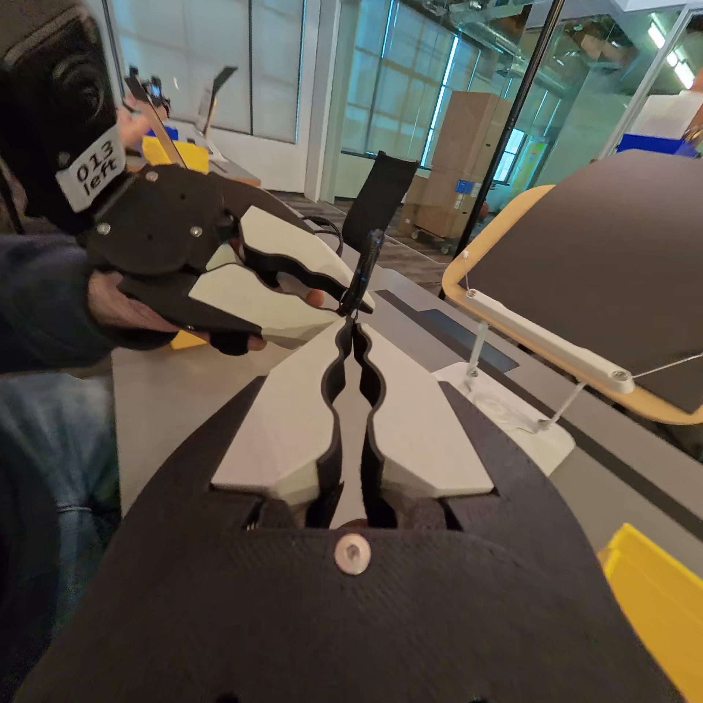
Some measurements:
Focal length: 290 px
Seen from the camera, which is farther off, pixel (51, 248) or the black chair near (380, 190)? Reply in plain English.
Ranking pixel (51, 248) and the black chair near (380, 190) by depth, the farther comes out as the black chair near (380, 190).

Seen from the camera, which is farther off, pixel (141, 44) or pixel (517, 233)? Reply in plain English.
Ranking pixel (141, 44) and pixel (517, 233) by depth, the farther comes out as pixel (141, 44).

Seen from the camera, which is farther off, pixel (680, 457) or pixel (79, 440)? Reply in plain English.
Ranking pixel (680, 457) and pixel (79, 440) by depth, the farther comes out as pixel (680, 457).

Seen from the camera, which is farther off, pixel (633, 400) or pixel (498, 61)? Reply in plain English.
Ranking pixel (633, 400) and pixel (498, 61) by depth, the farther comes out as pixel (498, 61).

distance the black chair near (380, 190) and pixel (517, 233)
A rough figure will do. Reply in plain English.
The straight-line distance between the black chair near (380, 190) and pixel (517, 233) is 43 inches.

